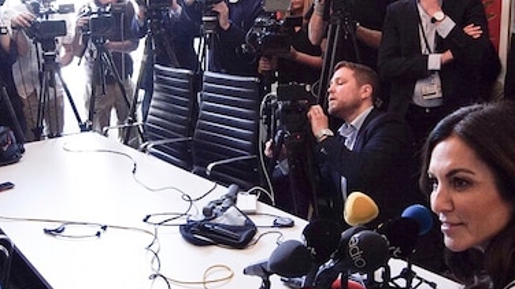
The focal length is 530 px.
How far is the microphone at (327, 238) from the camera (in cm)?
120.4
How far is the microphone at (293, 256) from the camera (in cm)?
119.1
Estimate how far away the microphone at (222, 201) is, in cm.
188.4
